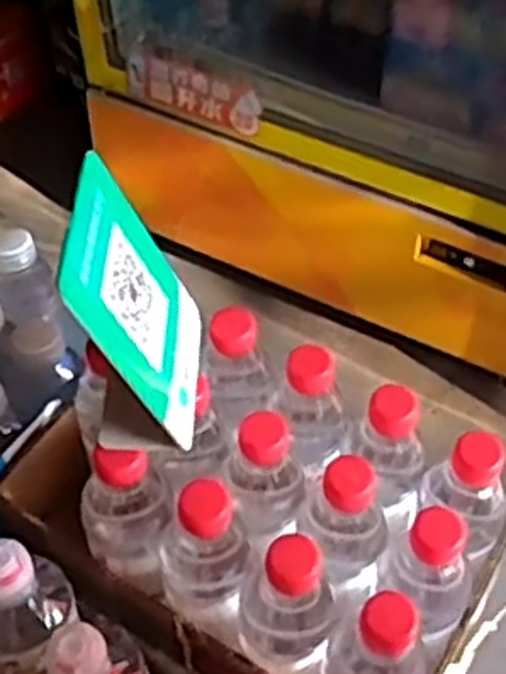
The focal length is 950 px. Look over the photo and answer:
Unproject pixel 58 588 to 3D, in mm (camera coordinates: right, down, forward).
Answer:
(-120, 156, 608)

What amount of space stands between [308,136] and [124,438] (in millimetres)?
1074

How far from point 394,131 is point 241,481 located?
104.8 centimetres

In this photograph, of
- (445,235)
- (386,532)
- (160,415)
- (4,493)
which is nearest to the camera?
(160,415)

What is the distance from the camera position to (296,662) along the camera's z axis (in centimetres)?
60.6

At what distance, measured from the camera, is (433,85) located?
7.134ft

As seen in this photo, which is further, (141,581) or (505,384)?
(505,384)

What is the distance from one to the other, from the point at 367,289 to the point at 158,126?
0.481 meters

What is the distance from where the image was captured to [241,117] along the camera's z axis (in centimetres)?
159.0

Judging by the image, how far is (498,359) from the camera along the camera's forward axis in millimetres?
1675

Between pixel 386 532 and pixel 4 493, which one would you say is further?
pixel 4 493

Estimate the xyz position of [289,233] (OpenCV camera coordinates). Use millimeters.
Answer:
(67, -189, 1721)

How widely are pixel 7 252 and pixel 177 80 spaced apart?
2.917ft

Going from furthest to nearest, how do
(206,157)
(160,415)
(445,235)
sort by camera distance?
1. (206,157)
2. (445,235)
3. (160,415)

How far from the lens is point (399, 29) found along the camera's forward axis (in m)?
1.561

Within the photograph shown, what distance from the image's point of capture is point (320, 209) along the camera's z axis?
1.643 m

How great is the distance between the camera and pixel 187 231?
1.879m

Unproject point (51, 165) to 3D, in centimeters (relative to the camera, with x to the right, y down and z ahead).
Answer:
(-46.9, -40.1, 222.9)

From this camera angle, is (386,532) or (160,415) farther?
(386,532)

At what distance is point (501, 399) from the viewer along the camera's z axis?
1779mm

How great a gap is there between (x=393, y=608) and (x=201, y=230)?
1.390 metres

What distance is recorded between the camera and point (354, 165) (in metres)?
1.561

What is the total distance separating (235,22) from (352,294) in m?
0.845
